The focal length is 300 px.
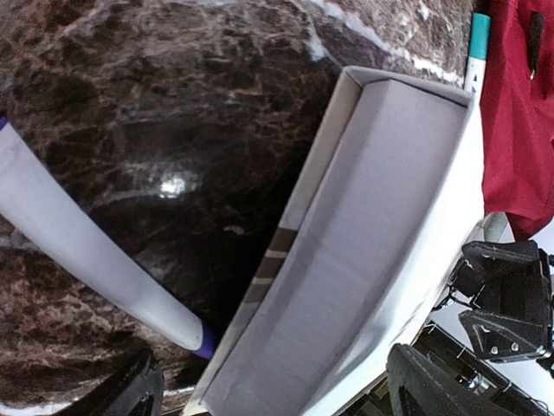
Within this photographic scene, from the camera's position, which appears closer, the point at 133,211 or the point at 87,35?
the point at 87,35

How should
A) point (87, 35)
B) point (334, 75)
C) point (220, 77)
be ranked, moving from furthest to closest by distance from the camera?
point (334, 75) > point (220, 77) > point (87, 35)

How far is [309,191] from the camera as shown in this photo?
0.086 meters

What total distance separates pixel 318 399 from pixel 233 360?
34 mm

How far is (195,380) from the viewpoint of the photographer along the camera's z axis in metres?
0.125

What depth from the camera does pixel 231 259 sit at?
99mm

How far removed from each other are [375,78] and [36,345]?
128 mm

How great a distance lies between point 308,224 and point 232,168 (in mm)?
27

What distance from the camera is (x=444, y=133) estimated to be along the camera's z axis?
0.064m

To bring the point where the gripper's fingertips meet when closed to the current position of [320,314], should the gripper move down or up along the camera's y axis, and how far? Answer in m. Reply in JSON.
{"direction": "up", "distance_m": 0.025}

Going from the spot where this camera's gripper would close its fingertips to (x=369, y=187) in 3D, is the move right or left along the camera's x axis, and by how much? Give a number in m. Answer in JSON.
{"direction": "right", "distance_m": 0.024}

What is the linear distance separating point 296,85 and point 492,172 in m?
0.187

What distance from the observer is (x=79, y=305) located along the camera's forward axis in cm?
6.9

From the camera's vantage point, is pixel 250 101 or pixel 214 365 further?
pixel 214 365

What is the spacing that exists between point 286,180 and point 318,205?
0.057 ft

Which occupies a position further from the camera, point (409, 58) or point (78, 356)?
point (409, 58)

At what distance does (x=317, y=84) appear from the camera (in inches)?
3.35

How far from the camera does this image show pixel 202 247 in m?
0.089

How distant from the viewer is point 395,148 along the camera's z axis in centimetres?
7.2

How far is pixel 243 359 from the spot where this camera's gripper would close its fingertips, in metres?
0.012

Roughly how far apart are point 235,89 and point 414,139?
47 mm

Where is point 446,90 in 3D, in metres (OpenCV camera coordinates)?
(0.044, -0.030, 0.061)

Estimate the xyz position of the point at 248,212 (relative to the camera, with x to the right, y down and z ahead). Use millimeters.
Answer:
(-7, 1, 93)

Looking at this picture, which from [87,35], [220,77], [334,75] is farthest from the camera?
[334,75]

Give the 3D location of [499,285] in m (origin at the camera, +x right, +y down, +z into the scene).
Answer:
(0.219, 0.073, 0.217)

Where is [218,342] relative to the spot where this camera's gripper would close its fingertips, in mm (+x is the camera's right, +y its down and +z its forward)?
(-22, -4, 11)

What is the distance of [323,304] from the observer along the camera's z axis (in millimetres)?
79
